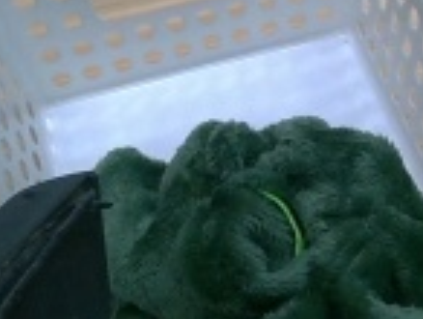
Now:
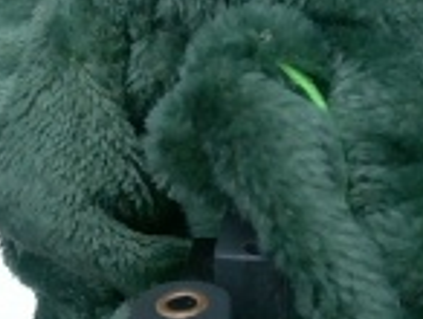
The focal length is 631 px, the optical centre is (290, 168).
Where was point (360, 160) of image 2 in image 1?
moved
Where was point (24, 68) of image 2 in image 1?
moved
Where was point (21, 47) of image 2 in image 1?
moved
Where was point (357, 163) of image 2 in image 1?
moved
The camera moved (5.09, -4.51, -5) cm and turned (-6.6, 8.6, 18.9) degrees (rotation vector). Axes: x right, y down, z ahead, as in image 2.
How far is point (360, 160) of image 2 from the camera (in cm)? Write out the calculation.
Match in image 1: it moved, so can't triangulate
Depth by eye ~ 7.8 cm
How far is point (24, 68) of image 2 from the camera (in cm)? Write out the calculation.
Match in image 1: it moved, so can't triangulate
Depth by eye ~ 8.7 cm
